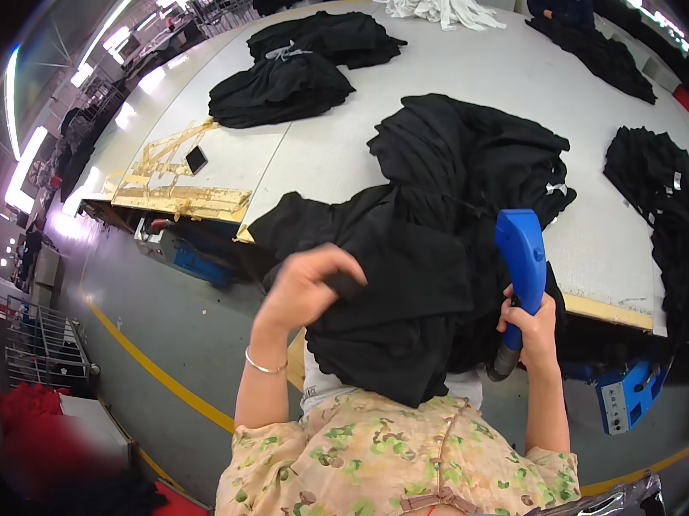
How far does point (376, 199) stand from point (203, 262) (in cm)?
119.3

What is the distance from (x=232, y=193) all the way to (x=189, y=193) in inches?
9.02

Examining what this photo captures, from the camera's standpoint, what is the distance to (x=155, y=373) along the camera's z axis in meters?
1.641

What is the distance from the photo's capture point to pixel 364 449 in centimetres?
22.5

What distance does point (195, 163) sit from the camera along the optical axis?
0.874m

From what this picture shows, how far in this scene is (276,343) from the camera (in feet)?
1.015

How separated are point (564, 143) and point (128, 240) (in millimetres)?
3221

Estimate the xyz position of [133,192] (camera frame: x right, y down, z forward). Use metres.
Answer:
(-1.111, -0.352, 1.019)

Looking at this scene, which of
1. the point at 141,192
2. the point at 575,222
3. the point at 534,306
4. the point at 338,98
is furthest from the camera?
the point at 141,192

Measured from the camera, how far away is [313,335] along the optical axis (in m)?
0.467

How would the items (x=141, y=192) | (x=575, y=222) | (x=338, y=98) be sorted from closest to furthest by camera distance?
(x=575, y=222)
(x=338, y=98)
(x=141, y=192)

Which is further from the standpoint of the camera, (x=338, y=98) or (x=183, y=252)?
(x=183, y=252)

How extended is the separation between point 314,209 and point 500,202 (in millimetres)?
402

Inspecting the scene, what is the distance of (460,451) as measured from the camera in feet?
0.687

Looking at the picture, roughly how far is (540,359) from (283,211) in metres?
0.609

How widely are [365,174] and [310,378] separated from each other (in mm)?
506

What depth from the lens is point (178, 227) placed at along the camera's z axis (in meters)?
1.067

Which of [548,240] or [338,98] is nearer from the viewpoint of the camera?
[548,240]

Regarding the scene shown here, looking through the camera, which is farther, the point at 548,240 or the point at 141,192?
the point at 141,192

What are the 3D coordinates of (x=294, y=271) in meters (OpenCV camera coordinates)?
(-0.055, 0.015, 0.288)

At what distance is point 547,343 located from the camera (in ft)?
0.806

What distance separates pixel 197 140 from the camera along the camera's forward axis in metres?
0.938

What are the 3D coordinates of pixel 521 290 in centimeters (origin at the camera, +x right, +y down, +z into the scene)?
(22.3, 4.0, 27.7)
